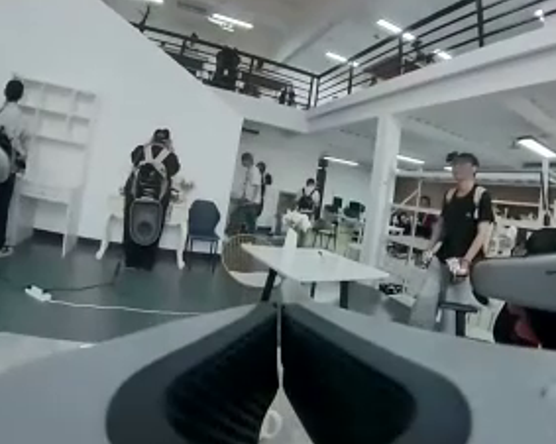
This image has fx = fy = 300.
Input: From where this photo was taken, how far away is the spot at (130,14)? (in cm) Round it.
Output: 569cm
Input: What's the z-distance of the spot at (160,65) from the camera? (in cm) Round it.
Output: 327cm
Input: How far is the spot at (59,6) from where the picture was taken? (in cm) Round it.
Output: 251cm
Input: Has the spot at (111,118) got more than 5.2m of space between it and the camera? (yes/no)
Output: No
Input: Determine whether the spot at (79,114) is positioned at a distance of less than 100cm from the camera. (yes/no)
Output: No
